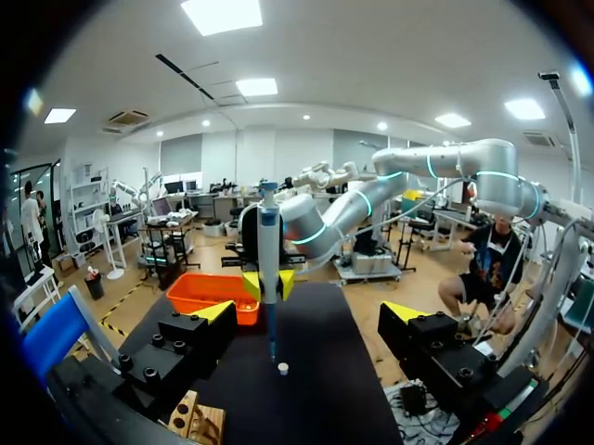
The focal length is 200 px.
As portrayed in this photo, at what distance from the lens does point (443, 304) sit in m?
1.67

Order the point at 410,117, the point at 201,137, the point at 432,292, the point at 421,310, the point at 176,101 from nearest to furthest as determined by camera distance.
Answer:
1. the point at 421,310
2. the point at 432,292
3. the point at 176,101
4. the point at 410,117
5. the point at 201,137

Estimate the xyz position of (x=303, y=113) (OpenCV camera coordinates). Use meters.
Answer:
(-0.068, -2.520, 3.653)

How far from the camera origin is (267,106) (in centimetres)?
316.7

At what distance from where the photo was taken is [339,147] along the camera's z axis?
507.5 cm

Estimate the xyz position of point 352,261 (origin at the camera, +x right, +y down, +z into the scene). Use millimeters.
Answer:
(558, 365, 2334)

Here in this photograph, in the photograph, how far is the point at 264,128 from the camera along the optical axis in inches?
181.57

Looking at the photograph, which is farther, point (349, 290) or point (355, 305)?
point (349, 290)

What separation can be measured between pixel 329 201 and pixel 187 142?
14.833 feet

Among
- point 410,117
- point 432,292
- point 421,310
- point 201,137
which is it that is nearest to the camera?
point 421,310

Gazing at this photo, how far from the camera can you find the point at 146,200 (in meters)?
2.43

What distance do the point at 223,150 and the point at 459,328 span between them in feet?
19.98

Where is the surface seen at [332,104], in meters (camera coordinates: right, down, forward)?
(0.516, -2.492, 3.240)

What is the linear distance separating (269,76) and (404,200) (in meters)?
2.61

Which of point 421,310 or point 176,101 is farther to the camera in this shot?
point 176,101

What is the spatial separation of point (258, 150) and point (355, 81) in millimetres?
3245

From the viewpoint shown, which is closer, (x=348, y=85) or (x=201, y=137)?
(x=348, y=85)

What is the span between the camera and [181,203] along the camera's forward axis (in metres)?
4.63

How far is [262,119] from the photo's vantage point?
4.00 meters

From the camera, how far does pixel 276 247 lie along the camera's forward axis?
216mm

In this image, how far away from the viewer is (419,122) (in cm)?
343.0

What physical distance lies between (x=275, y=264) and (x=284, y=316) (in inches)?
16.13

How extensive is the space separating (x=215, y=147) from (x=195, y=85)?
3.02m
